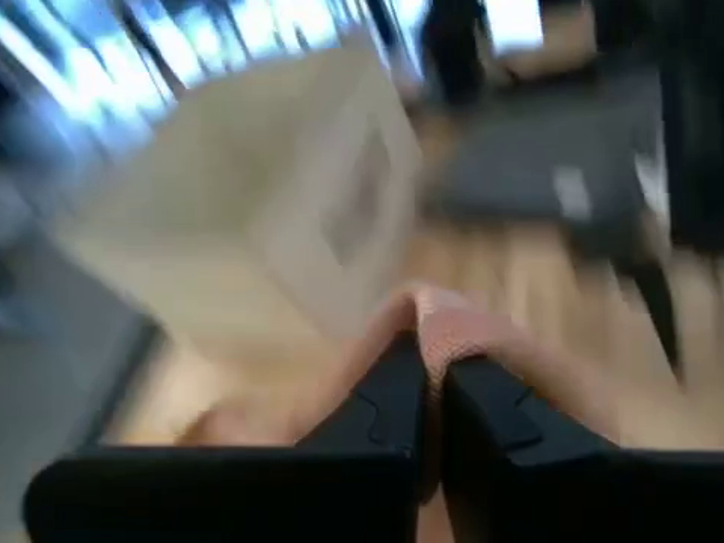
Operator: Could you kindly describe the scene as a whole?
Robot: A black gripper holds a pinched piece of pink fabric over a light wooden surface. A pale box with a dark mark on one side stands behind it, and a dark grey object lies to the right. The image is heavily blurred, and bright light enters from the background at the top.
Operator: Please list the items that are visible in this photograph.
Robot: A pink cloth, a cream-coloured box, a dark grey object, a wooden surface and black gripper fingers are visible.
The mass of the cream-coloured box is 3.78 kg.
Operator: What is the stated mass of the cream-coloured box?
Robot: 3.78 kg
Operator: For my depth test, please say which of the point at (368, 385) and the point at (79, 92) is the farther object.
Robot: The point at (79, 92), I'd say.
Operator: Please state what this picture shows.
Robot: The picture shows a blurred view of a black gripper holding a pink cloth above a wooden surface, with a cream box behind it.
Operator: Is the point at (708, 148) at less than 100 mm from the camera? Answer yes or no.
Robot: no
